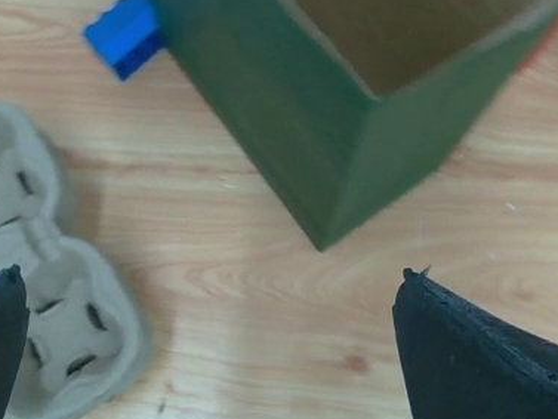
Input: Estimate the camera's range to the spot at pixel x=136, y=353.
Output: 37 cm
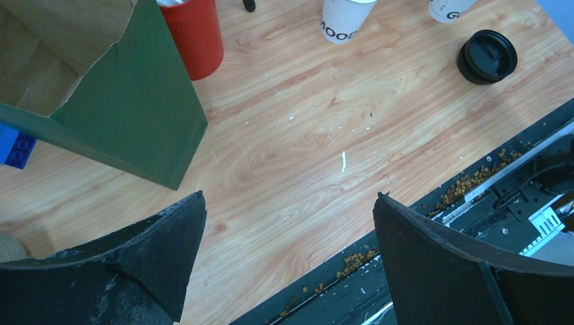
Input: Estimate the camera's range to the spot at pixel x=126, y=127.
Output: 23 cm
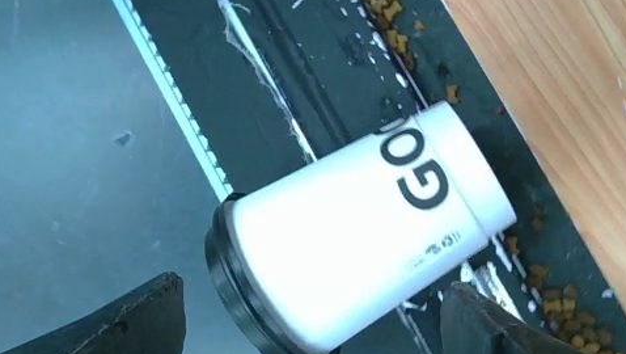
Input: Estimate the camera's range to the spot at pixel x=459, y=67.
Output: 28 cm
